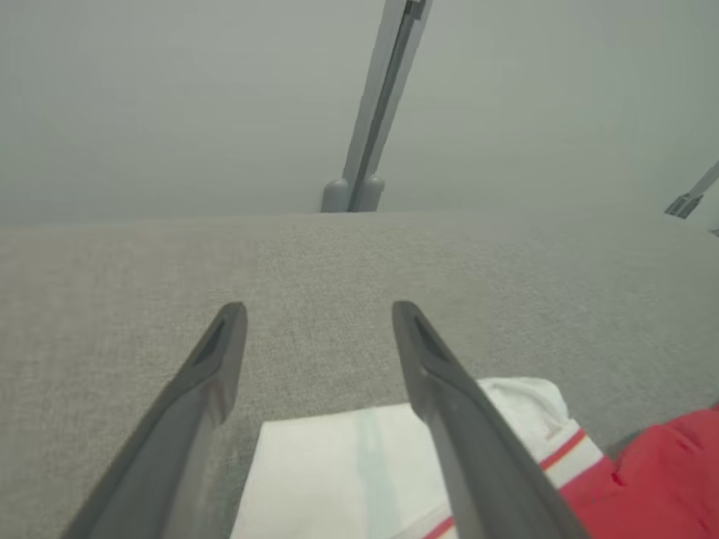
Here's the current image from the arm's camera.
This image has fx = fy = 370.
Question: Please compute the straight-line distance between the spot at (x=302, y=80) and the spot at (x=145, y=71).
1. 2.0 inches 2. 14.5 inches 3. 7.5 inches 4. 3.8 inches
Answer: 3

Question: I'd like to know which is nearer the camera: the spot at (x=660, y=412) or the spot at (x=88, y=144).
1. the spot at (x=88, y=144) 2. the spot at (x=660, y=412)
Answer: 2

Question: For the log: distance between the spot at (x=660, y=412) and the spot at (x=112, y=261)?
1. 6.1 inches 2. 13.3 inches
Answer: 2

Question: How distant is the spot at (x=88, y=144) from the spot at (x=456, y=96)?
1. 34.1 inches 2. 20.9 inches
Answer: 2

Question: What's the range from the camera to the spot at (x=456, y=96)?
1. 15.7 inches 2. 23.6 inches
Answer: 2

